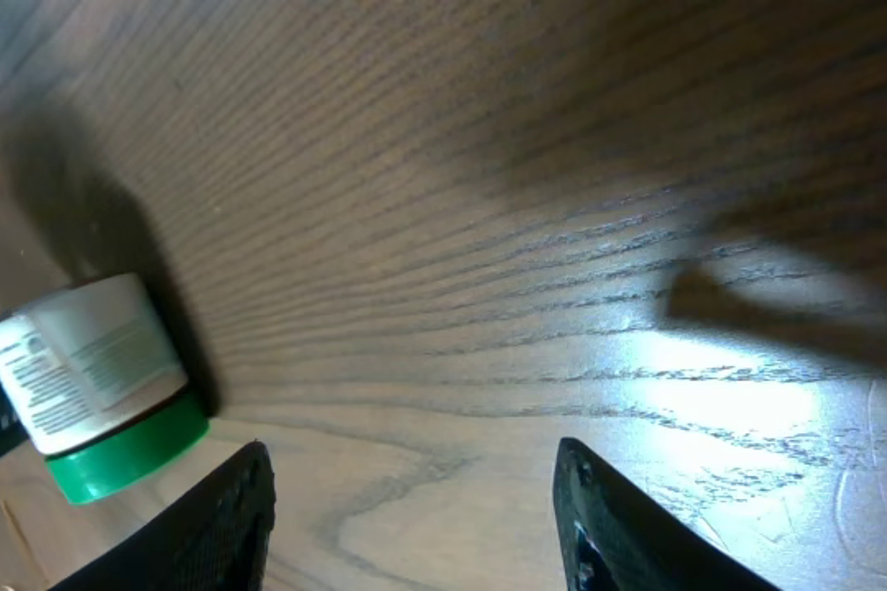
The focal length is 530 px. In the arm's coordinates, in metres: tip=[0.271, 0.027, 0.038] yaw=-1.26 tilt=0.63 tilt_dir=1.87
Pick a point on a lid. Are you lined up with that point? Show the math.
Lid: pixel (97, 470)
Spot straight below the gripper: (532, 360)
Offset right in the image ≈ -0.162 m
Offset up in the image ≈ -0.089 m
Image right, in the arm's axes = (cos(yaw), sin(yaw)) = (cos(-1.26), sin(-1.26)) = (0.306, -0.952)
Image up, in the arm's axes = (-sin(yaw), cos(yaw)) = (0.952, 0.306)
Move = offset right × image right + offset up × image up = -0.162 × (0.306, -0.952) + (-0.089) × (0.952, 0.306) = (-0.134, 0.127) m
New position = tip + move = (0.271, 0.027) + (-0.134, 0.127) = (0.137, 0.154) m
Length of the move = √((-0.134)² + 0.127²) = 0.185 m
Lined up (within 0.02 m)? 0.185 ≥ 0.02, so no
